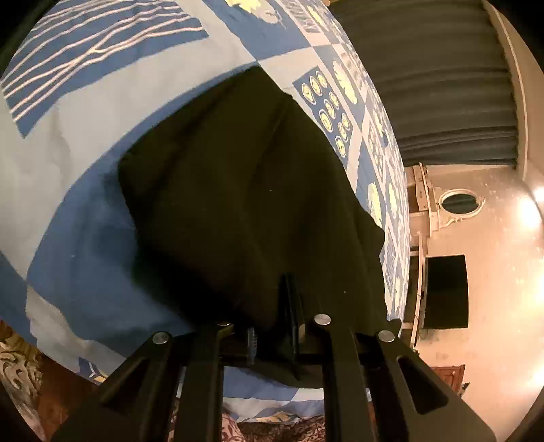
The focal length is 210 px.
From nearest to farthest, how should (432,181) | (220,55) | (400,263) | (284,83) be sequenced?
1. (220,55)
2. (284,83)
3. (400,263)
4. (432,181)

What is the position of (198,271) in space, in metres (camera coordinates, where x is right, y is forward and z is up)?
(-0.031, 0.083, -0.019)

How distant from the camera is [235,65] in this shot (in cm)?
13.4

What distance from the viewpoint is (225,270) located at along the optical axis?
0.294 feet

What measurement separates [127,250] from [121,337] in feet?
0.133

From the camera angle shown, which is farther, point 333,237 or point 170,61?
point 333,237

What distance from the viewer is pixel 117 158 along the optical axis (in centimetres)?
7.2

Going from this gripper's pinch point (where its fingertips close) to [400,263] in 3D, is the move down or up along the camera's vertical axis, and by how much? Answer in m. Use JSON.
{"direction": "down", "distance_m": 0.104}

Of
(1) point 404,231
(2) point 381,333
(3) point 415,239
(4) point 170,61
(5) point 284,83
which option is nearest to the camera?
(2) point 381,333

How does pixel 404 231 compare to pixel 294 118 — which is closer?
pixel 294 118

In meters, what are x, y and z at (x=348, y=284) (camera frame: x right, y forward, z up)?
(0.071, 0.182, -0.054)

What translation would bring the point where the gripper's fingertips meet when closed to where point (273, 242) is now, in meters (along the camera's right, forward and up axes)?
(0.001, 0.005, 0.025)

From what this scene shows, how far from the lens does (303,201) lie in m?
0.161

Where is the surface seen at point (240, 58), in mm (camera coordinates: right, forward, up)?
(-29, 139, 149)

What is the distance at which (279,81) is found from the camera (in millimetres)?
183

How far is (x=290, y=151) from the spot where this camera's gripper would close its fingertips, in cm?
9.8

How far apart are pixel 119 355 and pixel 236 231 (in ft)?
0.277

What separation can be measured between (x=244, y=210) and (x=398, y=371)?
106 mm

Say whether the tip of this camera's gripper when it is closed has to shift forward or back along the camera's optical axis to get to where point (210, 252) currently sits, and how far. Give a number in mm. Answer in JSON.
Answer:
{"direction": "back", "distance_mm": 44}

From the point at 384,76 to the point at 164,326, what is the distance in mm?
3051

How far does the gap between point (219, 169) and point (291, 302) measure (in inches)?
2.86

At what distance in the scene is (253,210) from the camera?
0.127 m

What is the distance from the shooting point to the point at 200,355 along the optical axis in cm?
5.6

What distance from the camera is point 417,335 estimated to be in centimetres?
139.6

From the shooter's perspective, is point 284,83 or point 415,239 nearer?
point 284,83

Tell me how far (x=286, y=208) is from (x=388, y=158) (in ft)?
2.586

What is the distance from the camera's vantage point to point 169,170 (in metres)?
0.083
